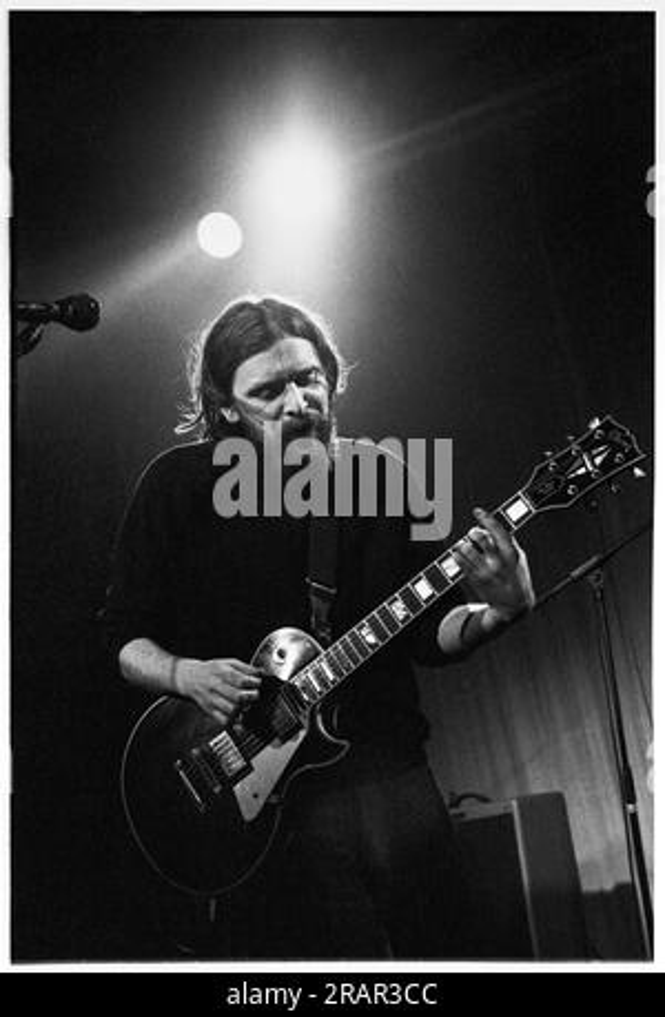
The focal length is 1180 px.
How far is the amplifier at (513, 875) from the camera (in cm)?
248.8
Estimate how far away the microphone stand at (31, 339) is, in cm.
269.9
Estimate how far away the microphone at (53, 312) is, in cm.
250.5
